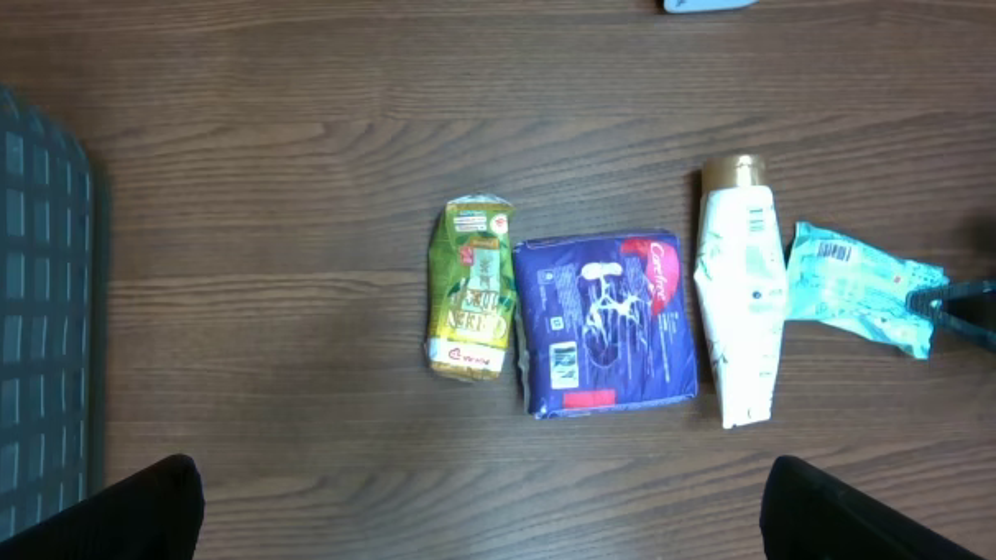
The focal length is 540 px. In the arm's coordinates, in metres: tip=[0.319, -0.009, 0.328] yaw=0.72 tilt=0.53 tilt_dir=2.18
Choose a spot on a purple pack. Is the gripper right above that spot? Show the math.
Purple pack: at (607, 360)
Where the gripper would land: (444, 370)
Error right in the picture ≈ 0.114 m
Error up in the picture ≈ 0.009 m
Picture right, in the arm's axes = (cos(yaw), sin(yaw)) = (cos(0.72), sin(0.72)) = (0.752, 0.659)
Picture up, in the arm's axes = (-sin(yaw), cos(yaw)) = (-0.659, 0.752)
Move = error right × picture right + error up × picture up = 0.114 × (0.752, 0.659) + 0.009 × (-0.659, 0.752) = (0.080, 0.082) m
Goal = tip + move = (0.319, -0.009) + (0.080, 0.082) = (0.399, 0.073) m
Length of the move = √(0.080² + 0.082²) = 0.115 m
Lined up (within 0.02 m)? 0.115 ≥ 0.02, so no
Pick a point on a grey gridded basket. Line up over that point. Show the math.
Grey gridded basket: at (22, 196)
Where the gripper would land: (444, 370)
Error right in the picture ≈ -0.249 m
Error up in the picture ≈ 0.105 m
Picture right, in the arm's axes = (cos(yaw), sin(yaw)) = (cos(0.72), sin(0.72)) = (0.752, 0.659)
Picture up, in the arm's axes = (-sin(yaw), cos(yaw)) = (-0.659, 0.752)
Move = error right × picture right + error up × picture up = -0.249 × (0.752, 0.659) + 0.105 × (-0.659, 0.752) = (-0.256, -0.085) m
Goal = tip + move = (0.319, -0.009) + (-0.256, -0.085) = (0.063, -0.094) m
Length of the move = √((-0.256)² + (-0.085)²) = 0.270 m
Lined up before moving (within 0.02 m)? 0.270 ≥ 0.02, so no
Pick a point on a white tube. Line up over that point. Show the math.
White tube: at (738, 276)
Where the gripper would land: (444, 370)
Error right in the picture ≈ 0.228 m
Error up in the picture ≈ 0.073 m
Picture right, in the arm's axes = (cos(yaw), sin(yaw)) = (cos(0.72), sin(0.72)) = (0.752, 0.659)
Picture up, in the arm's axes = (-sin(yaw), cos(yaw)) = (-0.659, 0.752)
Move = error right × picture right + error up × picture up = 0.228 × (0.752, 0.659) + 0.073 × (-0.659, 0.752) = (0.123, 0.205) m
Goal = tip + move = (0.319, -0.009) + (0.123, 0.205) = (0.442, 0.196) m
Length of the move = √(0.123² + 0.205²) = 0.239 m
Lined up before moving (within 0.02 m)? 0.239 ≥ 0.02, so no
